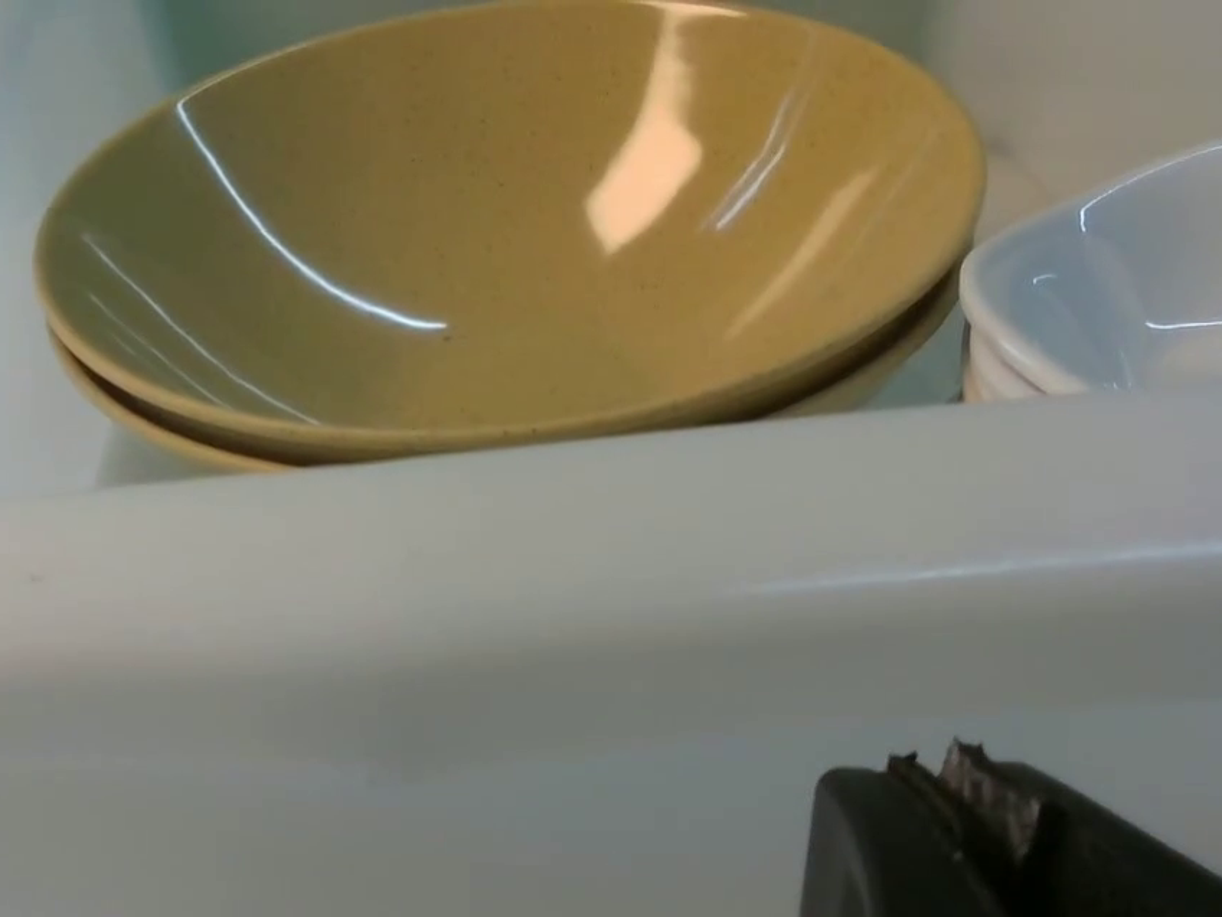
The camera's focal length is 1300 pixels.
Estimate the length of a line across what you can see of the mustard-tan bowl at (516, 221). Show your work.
True size ~ 20.4 cm
Opposite edges: (36, 274), (983, 171)
Size in the image = sqrt((983 - 36)**2 + (274 - 171)**2) = 953 px
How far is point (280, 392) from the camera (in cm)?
34.7
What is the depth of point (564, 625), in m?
0.120
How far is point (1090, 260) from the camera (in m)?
0.259
